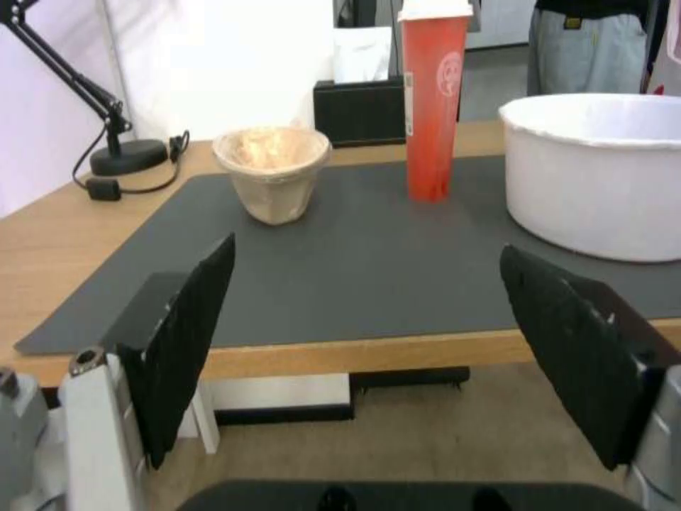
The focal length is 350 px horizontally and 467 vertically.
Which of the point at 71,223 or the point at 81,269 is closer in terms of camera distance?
the point at 81,269

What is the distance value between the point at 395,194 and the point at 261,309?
0.846 feet

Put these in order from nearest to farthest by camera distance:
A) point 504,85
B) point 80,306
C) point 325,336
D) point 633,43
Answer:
point 325,336
point 80,306
point 633,43
point 504,85

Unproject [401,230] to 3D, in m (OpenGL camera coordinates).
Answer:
(0.075, 0.021, -0.407)

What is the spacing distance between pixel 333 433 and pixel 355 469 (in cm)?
13.8

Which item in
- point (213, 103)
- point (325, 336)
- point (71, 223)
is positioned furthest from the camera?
point (213, 103)

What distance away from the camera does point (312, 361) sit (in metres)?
0.279

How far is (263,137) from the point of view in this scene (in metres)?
0.539

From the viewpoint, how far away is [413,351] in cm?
27.3

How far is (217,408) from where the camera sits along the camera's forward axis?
49.57 inches

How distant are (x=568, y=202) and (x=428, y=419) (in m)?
1.015

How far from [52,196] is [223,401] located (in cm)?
80.8

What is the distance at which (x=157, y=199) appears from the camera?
551 millimetres

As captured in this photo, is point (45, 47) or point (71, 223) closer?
point (71, 223)

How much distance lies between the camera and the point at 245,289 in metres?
0.338

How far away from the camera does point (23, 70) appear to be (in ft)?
2.661

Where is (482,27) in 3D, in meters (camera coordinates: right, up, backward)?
(1.059, 1.246, -2.492)

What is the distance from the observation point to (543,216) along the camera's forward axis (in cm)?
35.1

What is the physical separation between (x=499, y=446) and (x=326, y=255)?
1.036m

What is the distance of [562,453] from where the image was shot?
3.563 feet

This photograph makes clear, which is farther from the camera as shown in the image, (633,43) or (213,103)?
(633,43)

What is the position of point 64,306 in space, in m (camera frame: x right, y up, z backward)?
(-0.267, -0.038, -0.331)

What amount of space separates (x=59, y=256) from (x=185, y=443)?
948 mm
